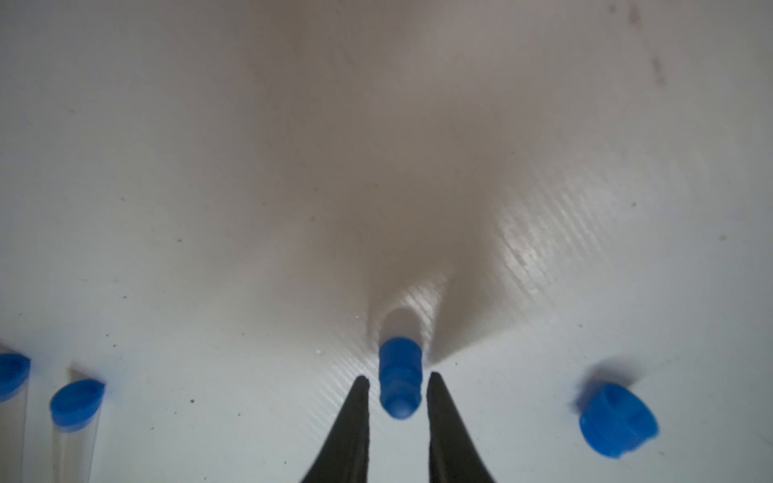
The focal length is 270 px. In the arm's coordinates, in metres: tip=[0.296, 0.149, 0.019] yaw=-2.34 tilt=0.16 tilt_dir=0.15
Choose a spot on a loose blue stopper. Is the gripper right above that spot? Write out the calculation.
Loose blue stopper: pixel (399, 367)
Spot straight below the gripper: (394, 390)
Gap right in the image ≈ 0.002 m
Gap up in the image ≈ 0.010 m
Image right, in the arm's axes = (cos(yaw), sin(yaw)) = (cos(-2.34), sin(-2.34)) = (-0.696, -0.718)
Image up, in the arm's axes = (-sin(yaw), cos(yaw)) = (0.718, -0.696)
Move = gap right × image right + gap up × image up = 0.002 × (-0.696, -0.718) + 0.010 × (0.718, -0.696) = (0.006, -0.008) m
Goal = tip + move = (0.296, 0.149) + (0.006, -0.008) = (0.302, 0.141) m
Length of the move = √(0.006² + (-0.008)²) = 0.010 m
Lined up (within 0.02 m)? 0.010 < 0.02, so yes
